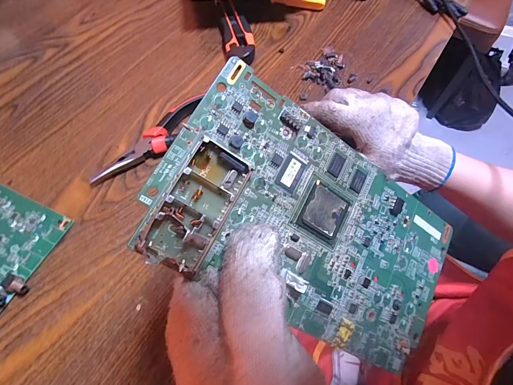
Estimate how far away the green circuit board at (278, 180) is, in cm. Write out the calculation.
Opposite edges: (159, 161), (422, 332)
Actual span ~ 17.5 cm
Apparent span = sqrt((422 - 159)**2 + (332 - 161)**2) = 314 px
Focal length ~ 310 px
Depth = focal length * actual span / apparent span = 310 * 17.5 / 314 = 17.3 cm
